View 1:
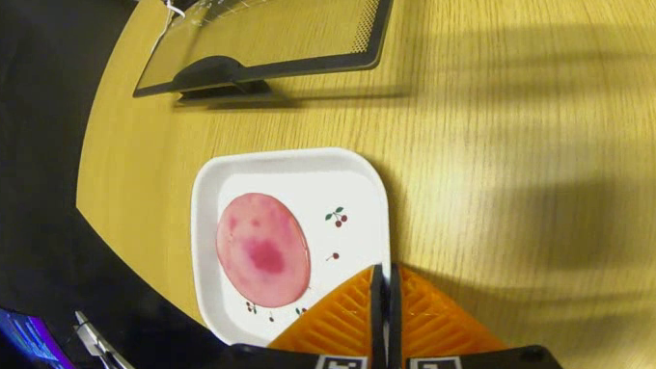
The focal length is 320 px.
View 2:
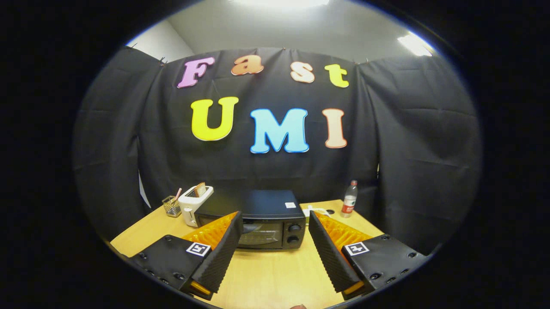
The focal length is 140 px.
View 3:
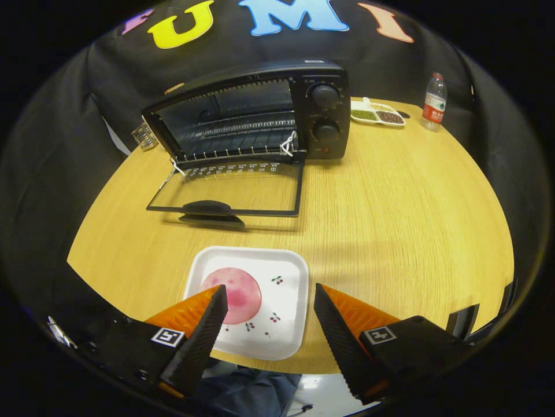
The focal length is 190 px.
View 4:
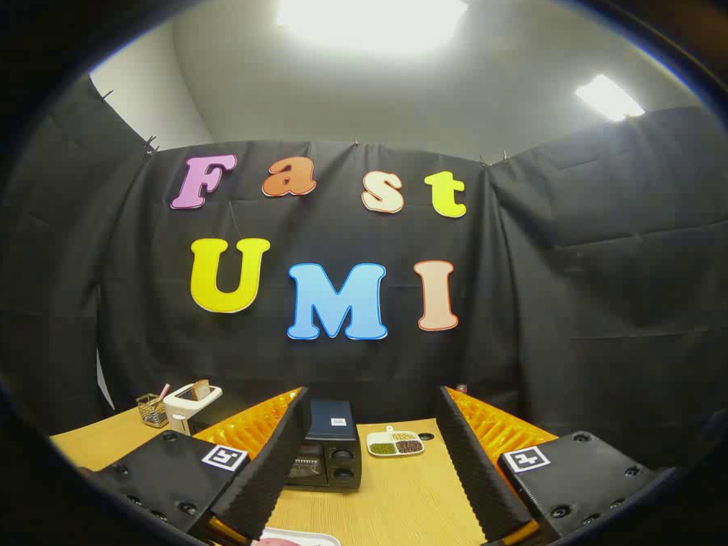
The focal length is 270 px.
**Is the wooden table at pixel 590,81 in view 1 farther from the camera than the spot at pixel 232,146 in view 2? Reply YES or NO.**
NO

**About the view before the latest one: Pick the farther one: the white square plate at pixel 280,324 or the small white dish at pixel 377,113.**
The small white dish

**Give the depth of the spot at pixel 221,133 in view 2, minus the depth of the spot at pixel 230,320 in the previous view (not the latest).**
66.7 cm

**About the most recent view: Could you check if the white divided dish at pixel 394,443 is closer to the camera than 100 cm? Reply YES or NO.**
YES

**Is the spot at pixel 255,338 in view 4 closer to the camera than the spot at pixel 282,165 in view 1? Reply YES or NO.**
NO

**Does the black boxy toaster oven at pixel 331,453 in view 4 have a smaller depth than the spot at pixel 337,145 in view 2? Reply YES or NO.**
YES

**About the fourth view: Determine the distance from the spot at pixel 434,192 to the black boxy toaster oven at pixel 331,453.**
121.5 cm

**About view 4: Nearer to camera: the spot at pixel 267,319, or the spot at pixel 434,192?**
The spot at pixel 267,319

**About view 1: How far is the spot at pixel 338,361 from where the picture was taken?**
7.2 cm

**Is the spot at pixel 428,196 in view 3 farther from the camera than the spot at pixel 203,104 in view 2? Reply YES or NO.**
NO

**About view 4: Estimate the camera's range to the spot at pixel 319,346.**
89.9 cm

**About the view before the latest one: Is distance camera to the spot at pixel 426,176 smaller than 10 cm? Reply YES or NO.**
NO

